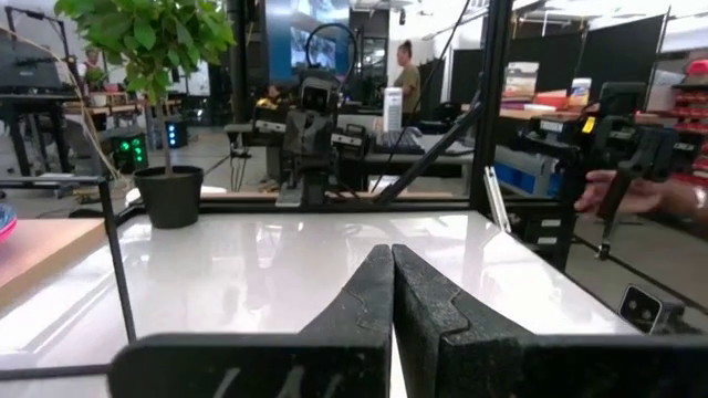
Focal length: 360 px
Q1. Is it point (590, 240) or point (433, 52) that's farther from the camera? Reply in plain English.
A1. Between point (590, 240) and point (433, 52), the greater distance from the camera belongs to point (433, 52).

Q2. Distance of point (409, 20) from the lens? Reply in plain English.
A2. The depth of point (409, 20) is 4.16 m.

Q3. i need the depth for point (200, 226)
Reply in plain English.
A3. Point (200, 226) lies at roughly 0.66 m from the camera.

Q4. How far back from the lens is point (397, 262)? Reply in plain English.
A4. The camera is separated from point (397, 262) by 0.09 m.

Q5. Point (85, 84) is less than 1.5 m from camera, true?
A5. no

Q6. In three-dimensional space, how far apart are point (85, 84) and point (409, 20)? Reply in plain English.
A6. The 3D distance between point (85, 84) and point (409, 20) comes to 3.63 m.

